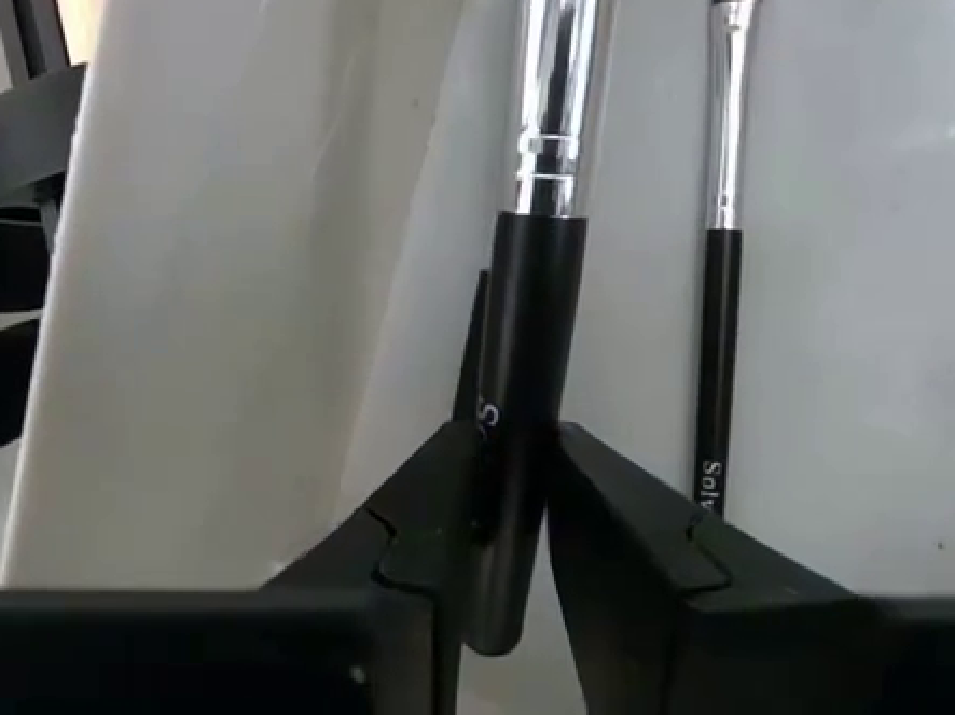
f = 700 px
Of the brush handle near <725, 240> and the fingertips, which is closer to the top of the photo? The brush handle near <725, 240> is nearer the top of the photo than the fingertips.
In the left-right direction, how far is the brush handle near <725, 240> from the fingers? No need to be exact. That's 0.04m right.
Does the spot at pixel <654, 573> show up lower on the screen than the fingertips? Yep.
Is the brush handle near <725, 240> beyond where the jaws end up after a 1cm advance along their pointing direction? Yep.
